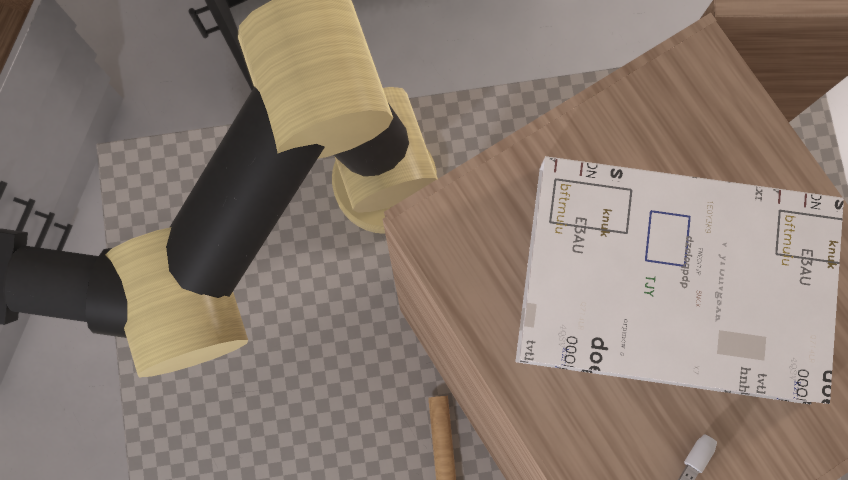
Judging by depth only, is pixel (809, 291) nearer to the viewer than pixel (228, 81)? Yes.
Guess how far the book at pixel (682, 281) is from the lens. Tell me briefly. 63.1 cm from the camera.
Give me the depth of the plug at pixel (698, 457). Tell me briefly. The plug at pixel (698, 457) sits about 62.9 cm away.
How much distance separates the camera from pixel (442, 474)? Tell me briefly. About 119.7 cm.
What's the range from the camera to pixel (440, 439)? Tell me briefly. About 120.4 cm.
